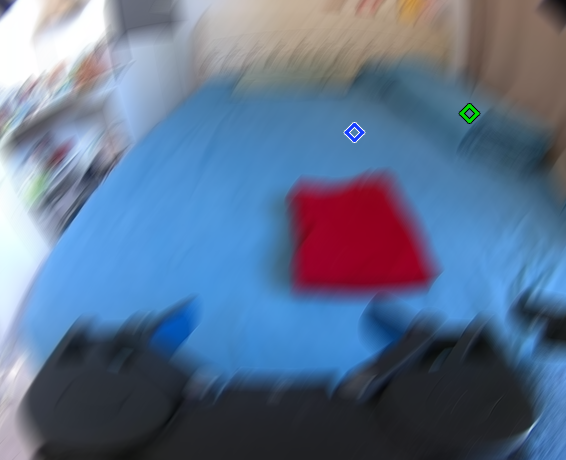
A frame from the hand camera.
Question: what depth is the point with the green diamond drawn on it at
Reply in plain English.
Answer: Depth: 614 millimetres.

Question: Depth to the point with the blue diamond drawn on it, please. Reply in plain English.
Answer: 801 millimetres.

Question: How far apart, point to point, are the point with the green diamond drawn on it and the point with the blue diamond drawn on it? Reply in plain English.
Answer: It's about 421 millimetres.

